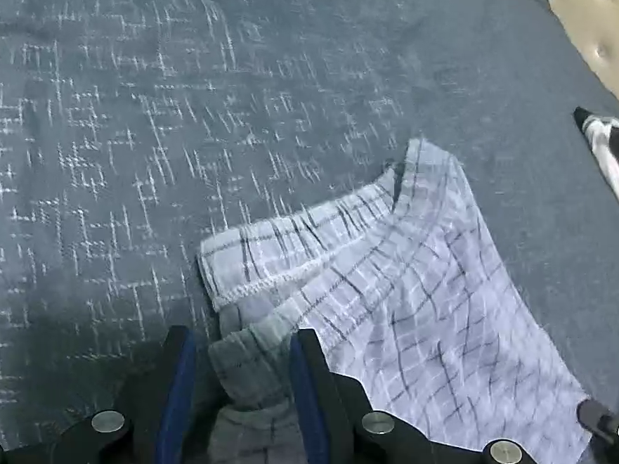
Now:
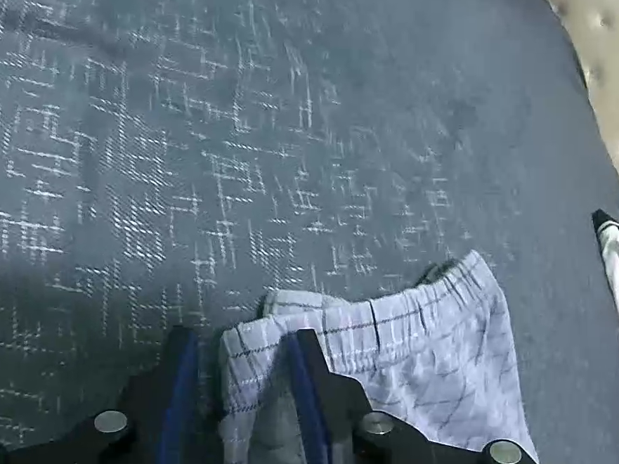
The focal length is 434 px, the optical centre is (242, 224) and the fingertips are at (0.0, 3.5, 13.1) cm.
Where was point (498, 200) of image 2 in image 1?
[460, 108]
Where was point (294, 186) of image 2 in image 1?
[224, 111]
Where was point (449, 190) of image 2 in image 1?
[397, 100]
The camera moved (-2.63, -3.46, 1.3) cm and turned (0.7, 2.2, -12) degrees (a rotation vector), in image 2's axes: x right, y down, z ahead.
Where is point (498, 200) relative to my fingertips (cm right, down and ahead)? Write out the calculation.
In image 1: (460, 108)
Lens distortion: too large to triangulate
Depth: about 29.6 cm
Right of the camera: about 20.0 cm
Down from the camera: about -1.9 cm
Offset = (right, down, depth) - fingertips = (20.0, -1.9, 29.6) - (0.0, 3.5, 13.1) = (20.0, -5.4, 16.5) cm
Between the fingers? no
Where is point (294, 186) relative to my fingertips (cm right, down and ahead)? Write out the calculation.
In image 1: (224, 111)
Lens distortion: small
Without the rotation = (224, 111) rotated by (-0.7, -2.2, 12) degrees = (231, 113)
Disparity in y = 113 - 186 = -73 px
Pixels from centre = 113 - 224 = -111 px
Depth = (focal length * move down - pixels from centre * move ahead) / disparity = (434 * (-3.46) - (-111) * 1.3) / (-73) = (-1501.64 - (-144.3)) / (-73) = -1357.34 / (-73) = 18.6 cm
Right of the camera = (x - centre x) * depth / focal length = (294 - 242) * 18.6 / 434 = 2.2 cm
Down from the camera = (y - centre y) * depth / focal length = (186 - 224) * 18.6 / 434 = -1.6 cm
Offset = (right, down, depth) - fingertips = (2.2, -1.6, 18.6) - (0.0, 3.5, 13.1) = (2.2, -5.1, 5.5) cm
Between the fingers? no
